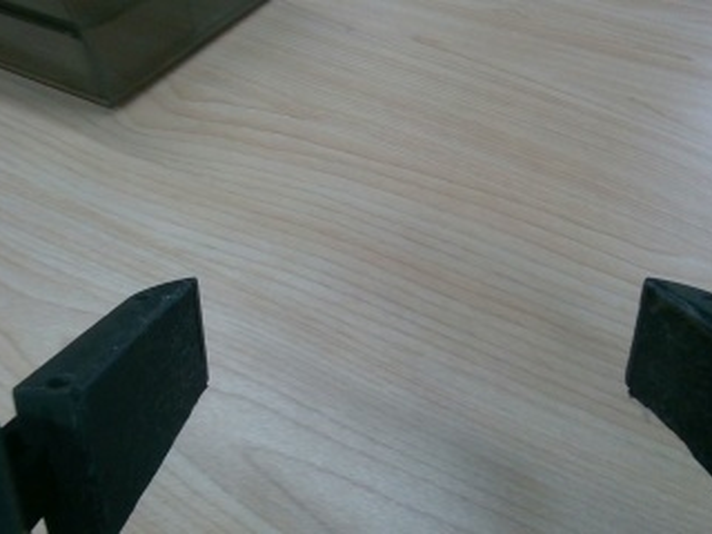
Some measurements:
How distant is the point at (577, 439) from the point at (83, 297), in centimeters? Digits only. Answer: 15.7
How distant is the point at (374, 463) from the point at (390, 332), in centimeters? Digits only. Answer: 4.0
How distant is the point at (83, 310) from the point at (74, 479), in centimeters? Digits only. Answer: 10.9
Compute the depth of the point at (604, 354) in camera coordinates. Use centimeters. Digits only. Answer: 14.7
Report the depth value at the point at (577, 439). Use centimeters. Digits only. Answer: 13.2
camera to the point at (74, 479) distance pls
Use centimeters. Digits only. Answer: 6.1
